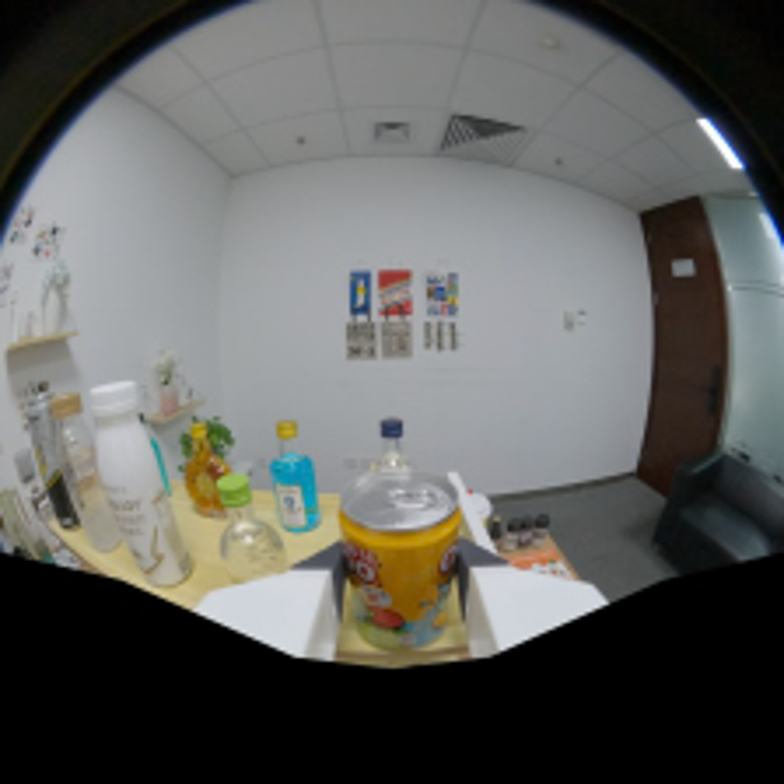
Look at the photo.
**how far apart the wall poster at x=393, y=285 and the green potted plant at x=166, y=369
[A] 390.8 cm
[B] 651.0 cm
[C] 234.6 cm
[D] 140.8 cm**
[D] 140.8 cm

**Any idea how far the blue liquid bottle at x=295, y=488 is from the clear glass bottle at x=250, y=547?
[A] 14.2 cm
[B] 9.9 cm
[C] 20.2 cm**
[B] 9.9 cm

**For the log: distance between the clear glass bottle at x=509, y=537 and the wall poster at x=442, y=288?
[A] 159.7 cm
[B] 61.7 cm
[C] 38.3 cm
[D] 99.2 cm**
[A] 159.7 cm

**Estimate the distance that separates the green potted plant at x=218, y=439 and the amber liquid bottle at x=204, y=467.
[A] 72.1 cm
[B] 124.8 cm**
[B] 124.8 cm

